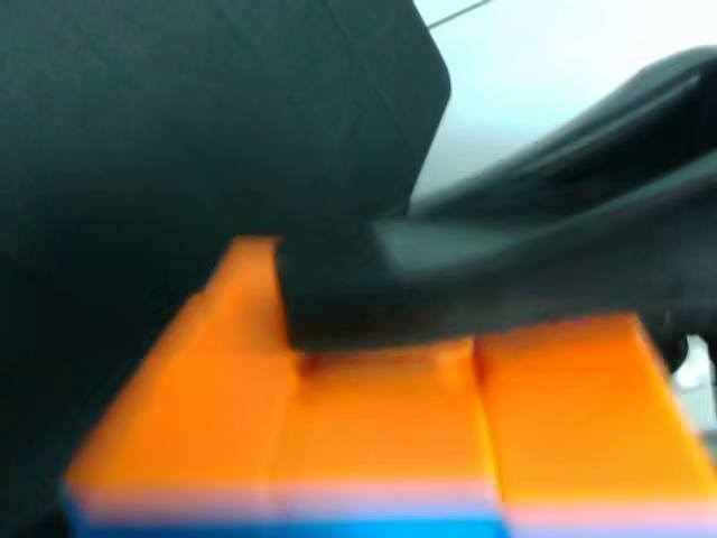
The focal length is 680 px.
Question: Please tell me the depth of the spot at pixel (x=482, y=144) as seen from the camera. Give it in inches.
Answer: Around 26.1 inches.

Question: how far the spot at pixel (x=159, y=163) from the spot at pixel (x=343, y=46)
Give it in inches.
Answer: About 7.9 inches, straight-line.

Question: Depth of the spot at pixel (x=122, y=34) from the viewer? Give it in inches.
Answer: I'd say 13.4 inches.

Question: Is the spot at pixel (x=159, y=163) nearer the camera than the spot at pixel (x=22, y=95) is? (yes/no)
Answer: No.

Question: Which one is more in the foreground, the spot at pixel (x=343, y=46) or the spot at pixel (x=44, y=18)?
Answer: Pretty sure it's the spot at pixel (x=44, y=18).

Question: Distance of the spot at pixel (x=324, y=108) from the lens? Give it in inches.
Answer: Close to 18.3 inches.

